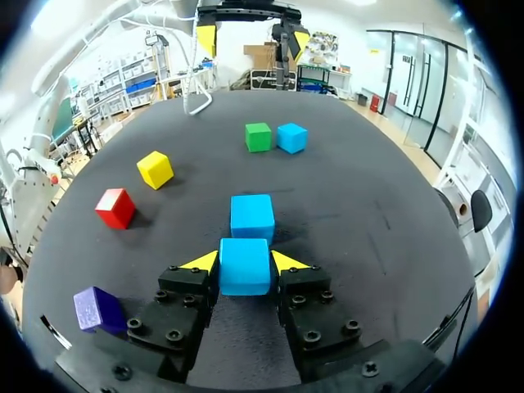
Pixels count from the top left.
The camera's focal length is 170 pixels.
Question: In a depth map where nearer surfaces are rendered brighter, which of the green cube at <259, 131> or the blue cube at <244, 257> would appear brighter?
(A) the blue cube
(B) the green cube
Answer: (A) the blue cube

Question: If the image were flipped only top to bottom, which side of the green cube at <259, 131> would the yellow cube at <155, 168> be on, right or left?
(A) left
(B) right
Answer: (A) left

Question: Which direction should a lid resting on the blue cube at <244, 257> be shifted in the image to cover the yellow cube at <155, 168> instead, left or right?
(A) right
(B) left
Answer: (B) left

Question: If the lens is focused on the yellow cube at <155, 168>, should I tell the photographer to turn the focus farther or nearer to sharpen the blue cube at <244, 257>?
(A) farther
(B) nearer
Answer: (B) nearer

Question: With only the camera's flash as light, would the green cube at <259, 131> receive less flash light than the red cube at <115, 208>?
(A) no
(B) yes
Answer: (B) yes

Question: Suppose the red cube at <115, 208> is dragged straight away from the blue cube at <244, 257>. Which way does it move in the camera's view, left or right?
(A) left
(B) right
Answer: (A) left

